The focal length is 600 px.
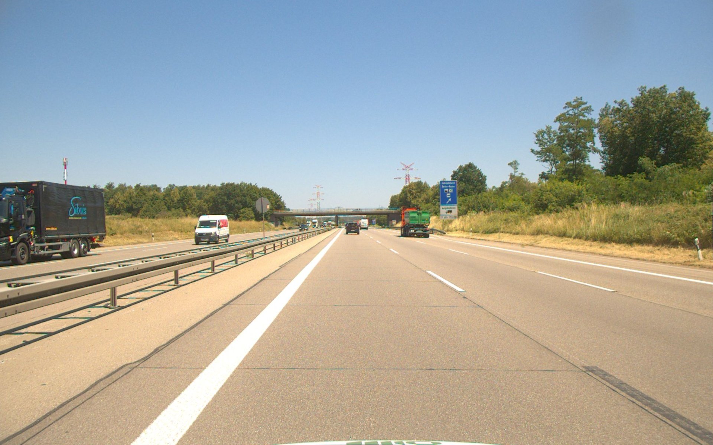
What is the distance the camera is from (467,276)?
1786cm

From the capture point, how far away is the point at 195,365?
252 inches

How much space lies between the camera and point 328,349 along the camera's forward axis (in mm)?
7307

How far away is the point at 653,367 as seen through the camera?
6.52 metres

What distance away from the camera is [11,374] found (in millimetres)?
6065

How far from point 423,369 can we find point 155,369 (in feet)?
9.15

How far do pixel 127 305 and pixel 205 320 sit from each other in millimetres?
2695

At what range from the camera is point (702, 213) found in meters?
28.6

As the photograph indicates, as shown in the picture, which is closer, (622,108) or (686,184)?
(686,184)

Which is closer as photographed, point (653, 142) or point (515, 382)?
point (515, 382)

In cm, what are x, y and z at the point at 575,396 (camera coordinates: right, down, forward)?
(191, 152, 536)

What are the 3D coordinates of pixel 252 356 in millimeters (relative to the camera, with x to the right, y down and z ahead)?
(-1253, 1502, 6859)

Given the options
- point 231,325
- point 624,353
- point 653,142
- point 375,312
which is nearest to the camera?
point 624,353

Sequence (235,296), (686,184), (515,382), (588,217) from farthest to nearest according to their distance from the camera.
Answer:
1. (686,184)
2. (588,217)
3. (235,296)
4. (515,382)

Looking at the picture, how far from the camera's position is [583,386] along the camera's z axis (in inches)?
225

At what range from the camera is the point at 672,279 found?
697 inches

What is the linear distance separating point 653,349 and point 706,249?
72.4 feet

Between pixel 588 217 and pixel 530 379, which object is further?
pixel 588 217

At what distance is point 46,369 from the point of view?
6246mm

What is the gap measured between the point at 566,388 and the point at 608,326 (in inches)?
153

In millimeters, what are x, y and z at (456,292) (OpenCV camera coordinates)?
(2136, 1597, 13601)

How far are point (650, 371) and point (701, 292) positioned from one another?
9256mm

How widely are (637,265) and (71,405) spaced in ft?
77.5
